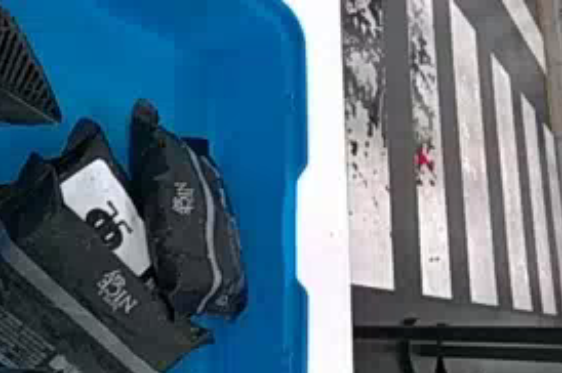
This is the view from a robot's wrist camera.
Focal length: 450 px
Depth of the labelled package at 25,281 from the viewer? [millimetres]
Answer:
The depth is 202 mm.
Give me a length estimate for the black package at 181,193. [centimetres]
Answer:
Roughly 11.3 cm at its longest.
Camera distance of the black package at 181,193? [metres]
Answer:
I'd estimate 0.262 m.
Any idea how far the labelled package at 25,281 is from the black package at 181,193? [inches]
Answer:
approx 3.9 in
